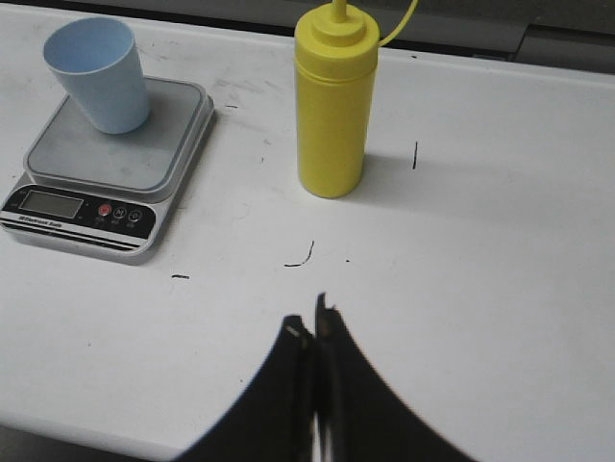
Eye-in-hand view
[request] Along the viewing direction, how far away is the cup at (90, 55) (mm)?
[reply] 426 millimetres
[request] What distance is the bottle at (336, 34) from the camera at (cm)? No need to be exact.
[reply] 32 centimetres
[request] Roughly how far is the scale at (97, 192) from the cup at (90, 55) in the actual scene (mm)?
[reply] 123 millimetres
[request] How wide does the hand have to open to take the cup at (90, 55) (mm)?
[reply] 72 millimetres
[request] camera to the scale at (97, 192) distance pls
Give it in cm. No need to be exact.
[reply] 43 centimetres
